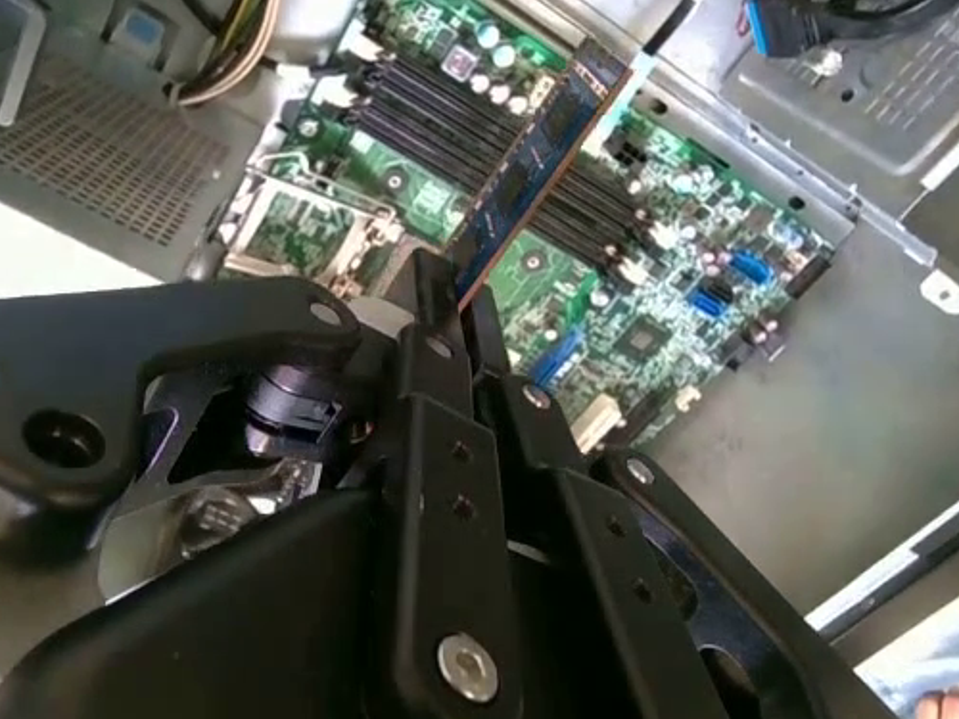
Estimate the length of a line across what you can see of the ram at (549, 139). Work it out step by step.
True span ≈ 5.0 cm
Edges: (458, 267), (611, 54)
Span in the image = √((611 - 458)² + (267 - 54)²) = 262 px
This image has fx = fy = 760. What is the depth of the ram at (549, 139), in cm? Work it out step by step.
Distance = focal length × true span / span in the image = 760 × 5.0 / 262 = 14.5 cm
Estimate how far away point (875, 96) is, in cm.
23.4
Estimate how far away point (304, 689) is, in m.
0.062
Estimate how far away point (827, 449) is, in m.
0.313
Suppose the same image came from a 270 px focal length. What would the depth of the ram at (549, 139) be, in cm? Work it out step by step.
Distance = focal length × true span / span in the image = 270 × 5.0 / 262 = 5.2 cm
